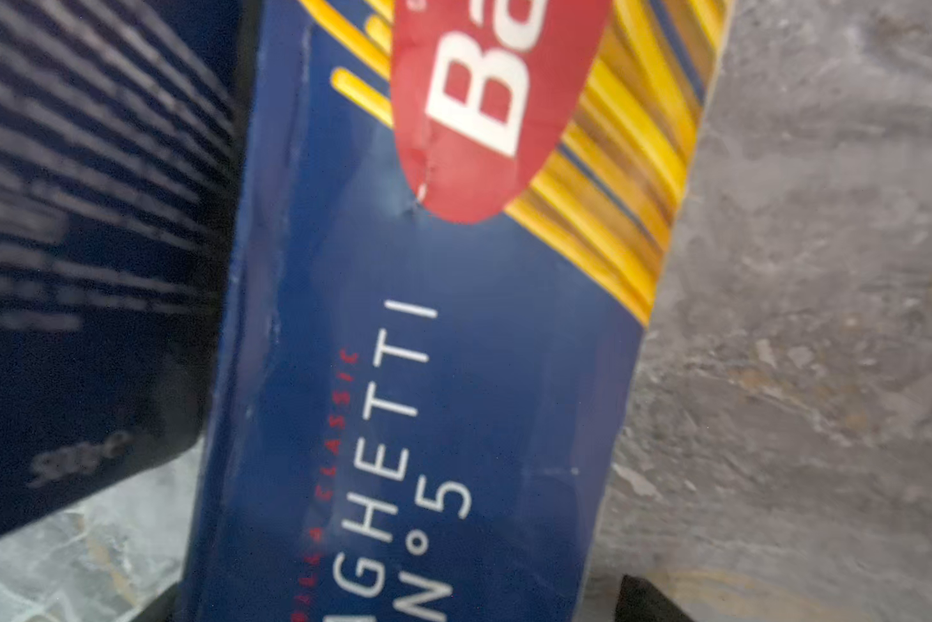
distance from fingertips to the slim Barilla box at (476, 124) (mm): 89
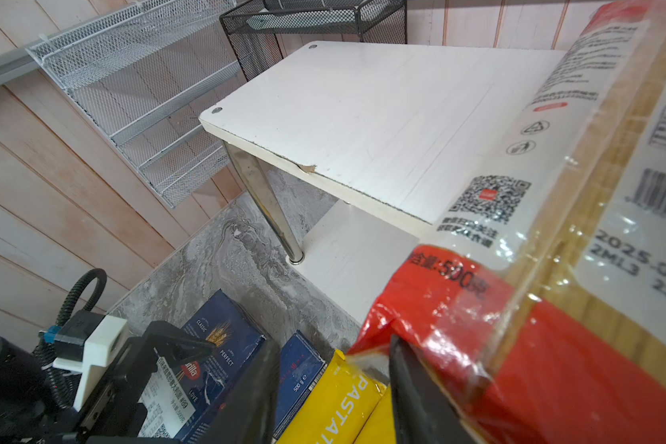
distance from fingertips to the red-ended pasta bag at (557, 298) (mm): 71
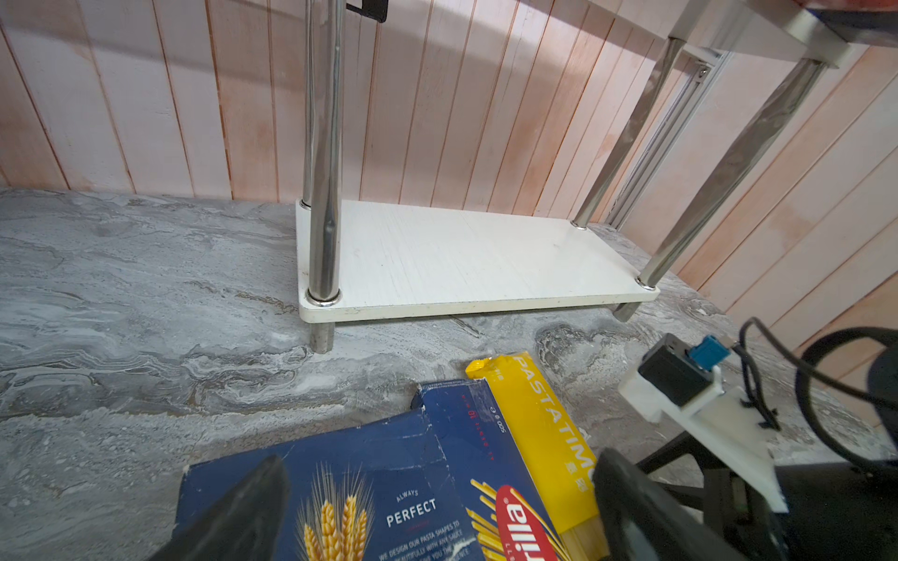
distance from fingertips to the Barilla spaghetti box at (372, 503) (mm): 97
